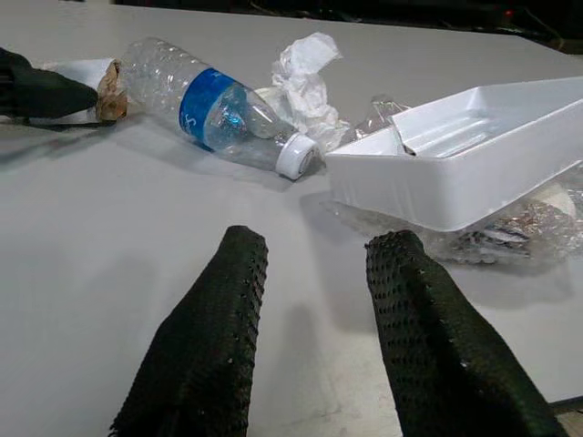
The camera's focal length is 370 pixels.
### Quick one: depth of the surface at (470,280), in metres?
0.187 metres

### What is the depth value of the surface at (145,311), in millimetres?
157 millimetres

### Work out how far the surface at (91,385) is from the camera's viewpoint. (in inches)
5.1 inches

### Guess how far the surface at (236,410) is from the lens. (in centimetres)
6.7 centimetres

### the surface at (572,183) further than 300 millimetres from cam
nope

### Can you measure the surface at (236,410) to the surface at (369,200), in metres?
0.145 metres

